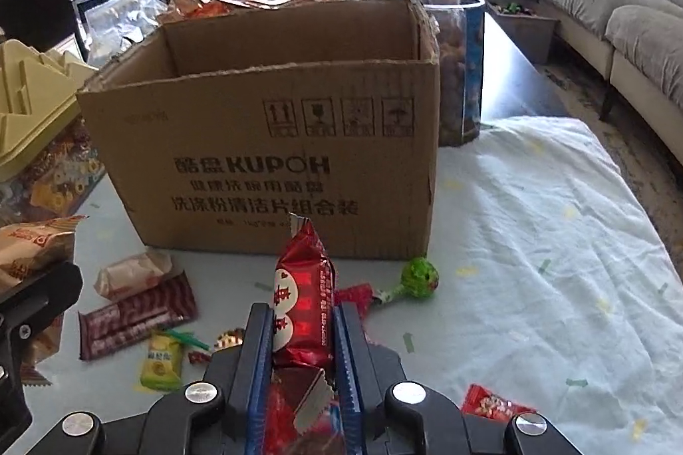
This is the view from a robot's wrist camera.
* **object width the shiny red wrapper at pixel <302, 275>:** 1.8 centimetres
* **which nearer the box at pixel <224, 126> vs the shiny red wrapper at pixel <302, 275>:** the shiny red wrapper
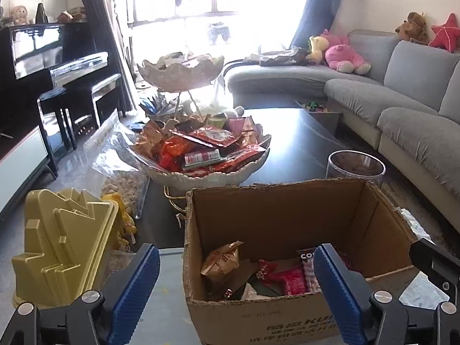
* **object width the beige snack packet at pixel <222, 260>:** 3.4 centimetres
